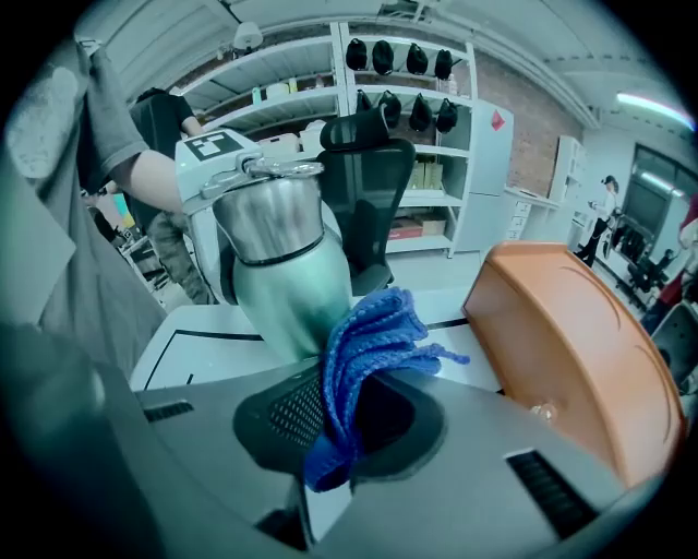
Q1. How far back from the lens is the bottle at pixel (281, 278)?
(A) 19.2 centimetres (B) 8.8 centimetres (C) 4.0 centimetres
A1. B

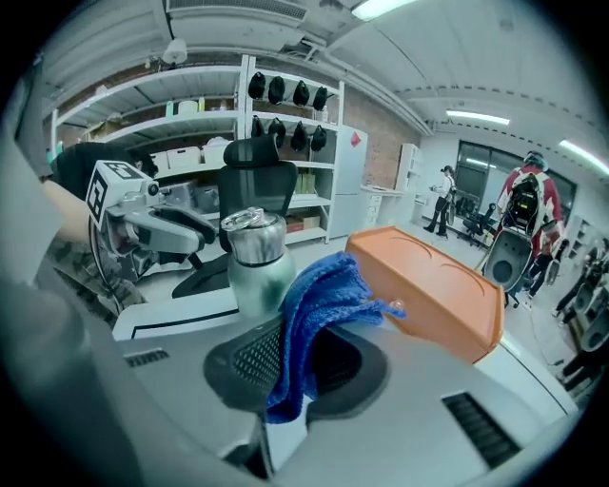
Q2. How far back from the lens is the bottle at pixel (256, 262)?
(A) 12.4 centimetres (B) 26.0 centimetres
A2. A

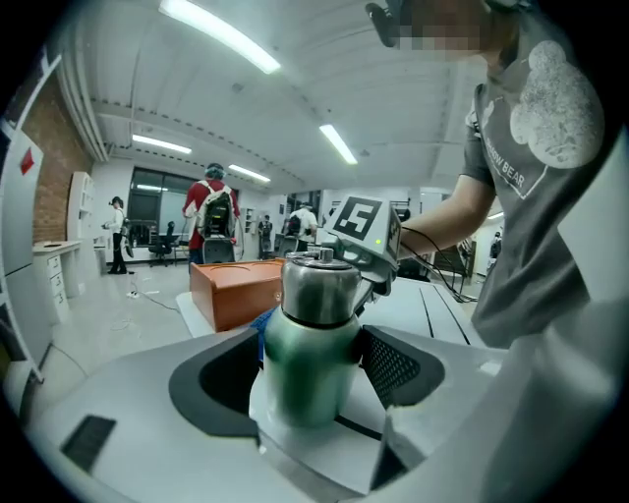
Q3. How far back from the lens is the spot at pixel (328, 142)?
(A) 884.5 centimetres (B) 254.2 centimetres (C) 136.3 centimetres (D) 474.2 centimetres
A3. B

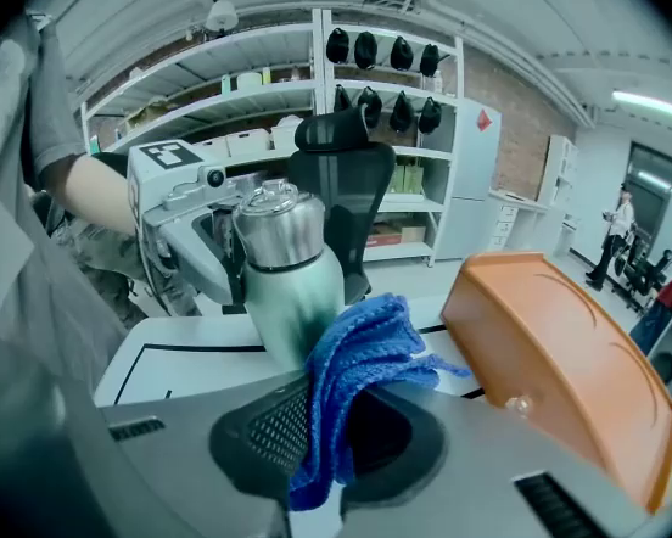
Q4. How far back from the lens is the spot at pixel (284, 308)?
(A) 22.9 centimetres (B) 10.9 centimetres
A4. B

